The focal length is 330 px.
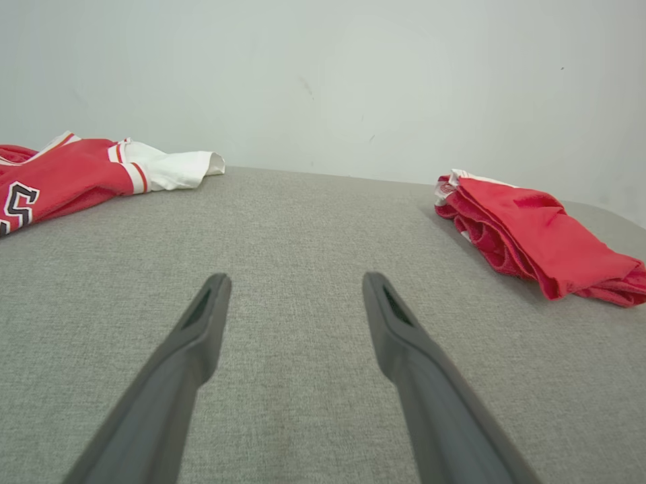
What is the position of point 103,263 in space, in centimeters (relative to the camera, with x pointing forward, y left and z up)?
(21.9, 15.3, -1.5)

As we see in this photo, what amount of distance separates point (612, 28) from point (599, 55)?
0.052 m

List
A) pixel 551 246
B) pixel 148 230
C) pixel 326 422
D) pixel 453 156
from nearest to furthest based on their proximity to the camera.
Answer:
pixel 326 422
pixel 148 230
pixel 551 246
pixel 453 156

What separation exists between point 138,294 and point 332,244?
0.156 metres

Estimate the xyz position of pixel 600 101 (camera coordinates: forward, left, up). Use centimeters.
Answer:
(78.7, -62.2, 31.6)

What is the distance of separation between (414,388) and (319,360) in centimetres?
13.1

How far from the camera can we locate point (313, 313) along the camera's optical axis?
0.733 feet

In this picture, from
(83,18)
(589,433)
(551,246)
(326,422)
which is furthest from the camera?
(83,18)

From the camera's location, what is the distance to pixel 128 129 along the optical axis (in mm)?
601

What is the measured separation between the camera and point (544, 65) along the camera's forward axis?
71.0 centimetres

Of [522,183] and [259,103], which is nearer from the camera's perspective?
[259,103]

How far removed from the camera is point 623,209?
3.313 ft

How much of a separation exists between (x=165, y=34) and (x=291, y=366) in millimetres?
600

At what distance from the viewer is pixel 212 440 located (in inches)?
6.01

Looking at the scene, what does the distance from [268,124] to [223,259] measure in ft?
1.576

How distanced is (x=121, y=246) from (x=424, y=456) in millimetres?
242

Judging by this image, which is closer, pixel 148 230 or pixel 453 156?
pixel 148 230

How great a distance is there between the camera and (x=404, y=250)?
12.06 inches

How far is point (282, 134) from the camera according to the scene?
67.2 cm

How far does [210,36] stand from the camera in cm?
54.8

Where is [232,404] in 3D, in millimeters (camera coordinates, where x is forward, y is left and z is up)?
(167, 46, -82)

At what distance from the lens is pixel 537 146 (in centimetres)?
81.9

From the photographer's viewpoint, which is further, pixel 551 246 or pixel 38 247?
pixel 551 246
